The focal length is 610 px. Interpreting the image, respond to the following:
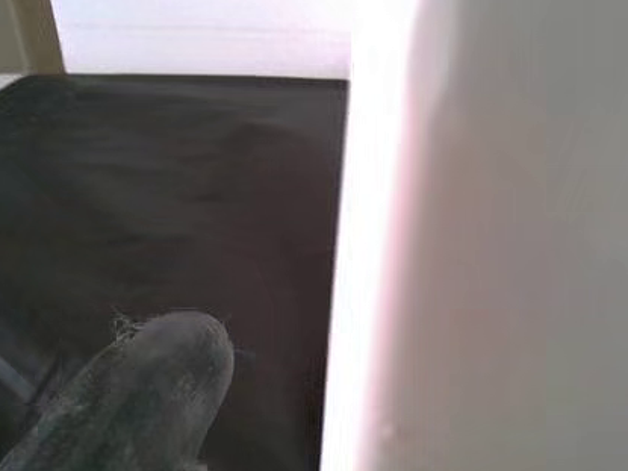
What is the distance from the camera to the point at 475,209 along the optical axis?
5.3 centimetres

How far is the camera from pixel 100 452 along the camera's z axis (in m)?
0.067

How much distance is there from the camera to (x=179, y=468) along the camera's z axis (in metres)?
0.076

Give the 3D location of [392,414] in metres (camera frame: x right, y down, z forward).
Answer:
(0.008, 0.018, 0.059)

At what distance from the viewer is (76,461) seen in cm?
6.5

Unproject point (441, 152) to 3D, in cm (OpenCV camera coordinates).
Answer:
(1.1, -0.7, 5.1)

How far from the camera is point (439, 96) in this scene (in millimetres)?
50

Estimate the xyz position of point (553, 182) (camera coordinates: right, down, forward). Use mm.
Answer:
(21, -5, 52)

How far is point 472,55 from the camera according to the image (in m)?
0.049

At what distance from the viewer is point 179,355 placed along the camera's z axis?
3.06 inches

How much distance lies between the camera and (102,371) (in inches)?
2.80

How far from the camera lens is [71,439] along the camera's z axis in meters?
0.066
